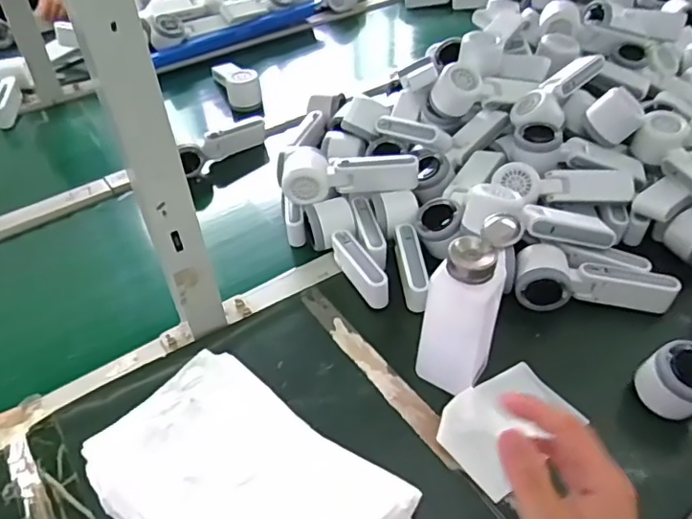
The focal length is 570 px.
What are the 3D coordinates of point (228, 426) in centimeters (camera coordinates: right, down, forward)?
(-10.0, 14.2, 48.7)

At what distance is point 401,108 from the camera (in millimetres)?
837

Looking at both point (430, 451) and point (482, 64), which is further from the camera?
point (482, 64)

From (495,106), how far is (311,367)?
0.443m

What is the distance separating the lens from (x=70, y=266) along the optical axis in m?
0.730

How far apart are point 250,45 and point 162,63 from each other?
190 millimetres

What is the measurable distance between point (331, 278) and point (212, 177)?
326 millimetres

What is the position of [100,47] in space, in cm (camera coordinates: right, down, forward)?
(-17.0, -14.7, 39.8)

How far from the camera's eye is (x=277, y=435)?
19.11 inches

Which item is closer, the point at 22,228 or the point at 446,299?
the point at 446,299

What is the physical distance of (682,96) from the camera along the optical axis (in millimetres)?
836

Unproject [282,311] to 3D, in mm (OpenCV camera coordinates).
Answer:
(-70, 58, 640)

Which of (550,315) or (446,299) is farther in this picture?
(550,315)

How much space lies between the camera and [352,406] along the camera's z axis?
55.4 centimetres

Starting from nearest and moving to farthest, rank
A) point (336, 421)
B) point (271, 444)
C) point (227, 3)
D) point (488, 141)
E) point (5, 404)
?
point (271, 444), point (336, 421), point (5, 404), point (488, 141), point (227, 3)

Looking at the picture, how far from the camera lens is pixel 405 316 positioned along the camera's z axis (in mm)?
632

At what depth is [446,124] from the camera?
0.816 metres

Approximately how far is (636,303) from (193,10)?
974mm

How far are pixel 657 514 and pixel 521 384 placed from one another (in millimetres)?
150

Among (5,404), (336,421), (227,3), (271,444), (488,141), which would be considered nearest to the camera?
(271,444)

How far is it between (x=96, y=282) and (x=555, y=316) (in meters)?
0.551

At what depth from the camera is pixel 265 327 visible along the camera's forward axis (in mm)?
622

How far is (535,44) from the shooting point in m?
0.897
